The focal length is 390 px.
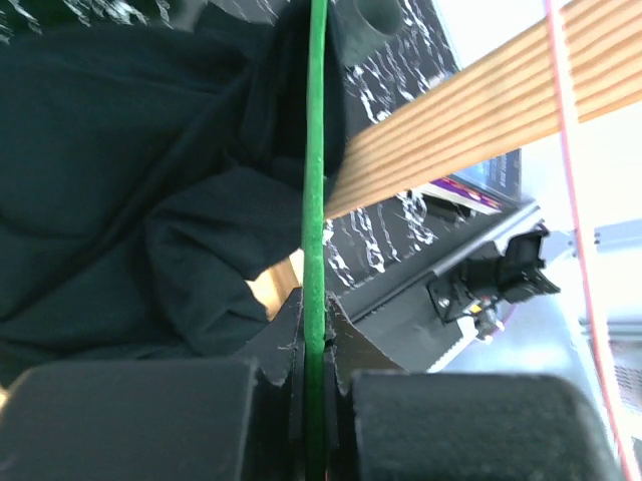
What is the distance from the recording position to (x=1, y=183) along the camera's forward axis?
0.27 m

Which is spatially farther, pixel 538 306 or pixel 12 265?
pixel 538 306

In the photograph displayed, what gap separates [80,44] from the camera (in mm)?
293

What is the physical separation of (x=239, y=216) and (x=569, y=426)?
27.7 cm

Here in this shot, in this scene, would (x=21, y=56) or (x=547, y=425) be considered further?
(x=21, y=56)

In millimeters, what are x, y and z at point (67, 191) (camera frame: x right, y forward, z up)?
(-198, 300, 41)

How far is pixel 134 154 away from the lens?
0.31 meters

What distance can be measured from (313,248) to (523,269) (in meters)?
0.50

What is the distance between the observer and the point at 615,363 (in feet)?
2.70

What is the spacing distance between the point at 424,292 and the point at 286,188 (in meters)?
0.37

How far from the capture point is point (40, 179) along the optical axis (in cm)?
28.5

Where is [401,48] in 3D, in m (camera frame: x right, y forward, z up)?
(0.135, 0.664, 0.335)

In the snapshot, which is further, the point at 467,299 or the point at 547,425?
the point at 467,299

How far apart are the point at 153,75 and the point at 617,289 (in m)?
0.88

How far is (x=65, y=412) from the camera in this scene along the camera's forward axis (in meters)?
0.03

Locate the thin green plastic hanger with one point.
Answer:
[317,180]

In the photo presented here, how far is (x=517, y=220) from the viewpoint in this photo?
0.77 metres

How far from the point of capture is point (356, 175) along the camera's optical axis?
0.27 metres
